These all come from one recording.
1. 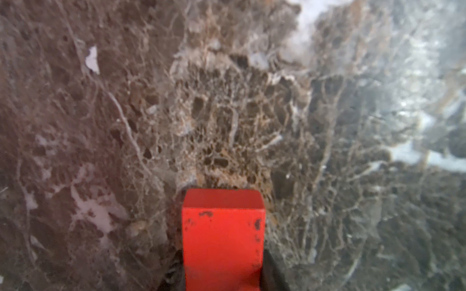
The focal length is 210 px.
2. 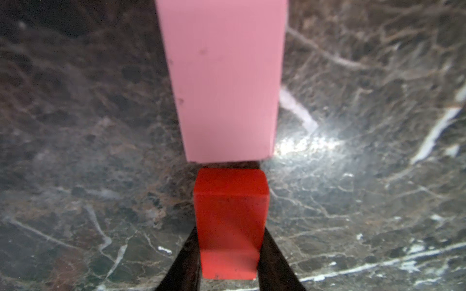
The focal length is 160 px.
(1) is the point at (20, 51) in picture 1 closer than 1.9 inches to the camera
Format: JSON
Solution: {"result": false}
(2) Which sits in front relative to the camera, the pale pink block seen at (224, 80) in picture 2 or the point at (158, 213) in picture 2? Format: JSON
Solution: {"result": "pale pink block seen at (224, 80) in picture 2"}
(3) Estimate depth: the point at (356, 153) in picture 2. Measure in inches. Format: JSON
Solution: {"result_in": 2.9}
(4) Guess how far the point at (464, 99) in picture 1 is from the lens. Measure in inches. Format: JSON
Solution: {"result_in": 2.9}
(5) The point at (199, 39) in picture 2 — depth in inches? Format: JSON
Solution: {"result_in": 1.6}
